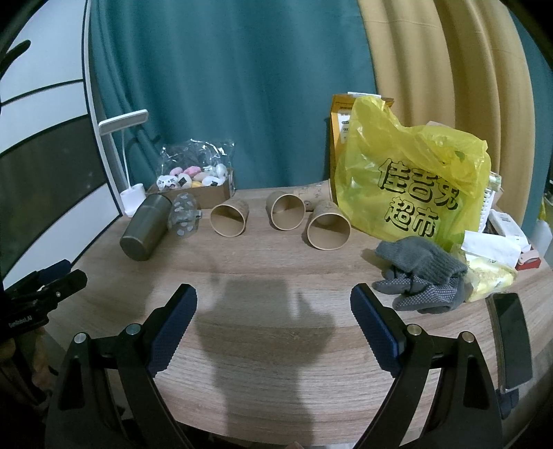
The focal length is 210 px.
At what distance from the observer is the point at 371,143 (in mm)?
336

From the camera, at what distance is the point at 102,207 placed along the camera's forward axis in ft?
1.662

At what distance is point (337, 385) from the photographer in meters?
0.172

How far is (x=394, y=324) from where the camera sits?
0.072m

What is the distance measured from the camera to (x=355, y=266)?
0.320 metres

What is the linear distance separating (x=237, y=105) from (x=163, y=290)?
1.627 ft

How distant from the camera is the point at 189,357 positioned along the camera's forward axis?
0.214 metres

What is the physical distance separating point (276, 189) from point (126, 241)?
426mm

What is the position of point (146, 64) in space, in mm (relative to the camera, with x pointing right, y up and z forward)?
(-385, 480, 404)

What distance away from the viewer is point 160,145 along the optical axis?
56.6 cm

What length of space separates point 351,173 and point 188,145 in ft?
1.449

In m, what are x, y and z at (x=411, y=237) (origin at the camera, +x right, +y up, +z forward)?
(0.205, -0.018, 0.276)

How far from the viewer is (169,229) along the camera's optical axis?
459 mm

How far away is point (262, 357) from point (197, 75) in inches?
25.26

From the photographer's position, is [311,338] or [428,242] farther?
[428,242]

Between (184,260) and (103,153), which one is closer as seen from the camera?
(184,260)

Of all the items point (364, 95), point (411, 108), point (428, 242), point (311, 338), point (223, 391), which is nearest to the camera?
point (223, 391)

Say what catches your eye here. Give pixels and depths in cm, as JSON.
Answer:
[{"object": "crinkled yellow plastic shopping bag", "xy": [414, 180], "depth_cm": 31.3}, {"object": "wooden table", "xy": [276, 331], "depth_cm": 24.3}]
